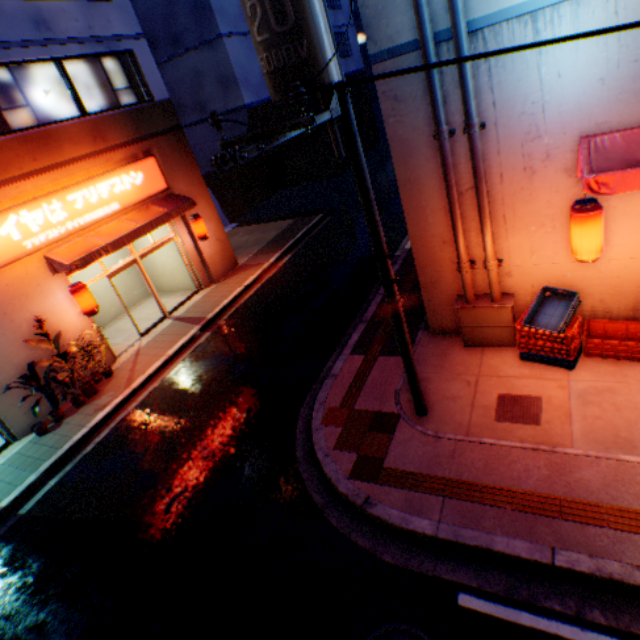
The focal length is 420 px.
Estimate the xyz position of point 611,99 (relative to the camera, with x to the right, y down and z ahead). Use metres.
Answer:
(4.26, -3.24, 5.87)

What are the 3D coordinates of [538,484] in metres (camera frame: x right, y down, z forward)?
(3.00, 2.24, 5.99)

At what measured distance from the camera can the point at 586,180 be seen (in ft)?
19.0

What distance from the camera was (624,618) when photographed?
15.5 ft

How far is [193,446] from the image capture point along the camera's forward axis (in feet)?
30.1

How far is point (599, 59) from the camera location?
5662 mm

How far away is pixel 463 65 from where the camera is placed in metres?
6.06

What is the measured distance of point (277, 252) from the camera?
17595 millimetres

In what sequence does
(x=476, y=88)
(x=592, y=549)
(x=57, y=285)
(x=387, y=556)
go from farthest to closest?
(x=57, y=285)
(x=476, y=88)
(x=387, y=556)
(x=592, y=549)

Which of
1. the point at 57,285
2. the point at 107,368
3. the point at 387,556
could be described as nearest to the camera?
the point at 387,556

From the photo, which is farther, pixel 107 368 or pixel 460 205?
pixel 107 368

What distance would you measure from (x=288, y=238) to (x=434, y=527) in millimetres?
14820

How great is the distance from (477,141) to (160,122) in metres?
11.8

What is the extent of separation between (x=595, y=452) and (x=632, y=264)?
10.8ft

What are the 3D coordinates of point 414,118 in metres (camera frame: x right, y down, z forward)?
(1.66, -3.55, 7.11)

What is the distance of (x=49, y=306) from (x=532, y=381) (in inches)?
468

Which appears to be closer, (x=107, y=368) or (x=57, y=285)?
(x=57, y=285)

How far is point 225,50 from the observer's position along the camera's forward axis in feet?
58.6

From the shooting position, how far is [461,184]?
24.4 feet

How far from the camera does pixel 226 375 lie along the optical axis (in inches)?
438

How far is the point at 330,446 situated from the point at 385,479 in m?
1.26

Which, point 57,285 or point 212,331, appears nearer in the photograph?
point 57,285

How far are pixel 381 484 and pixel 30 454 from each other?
28.3 feet
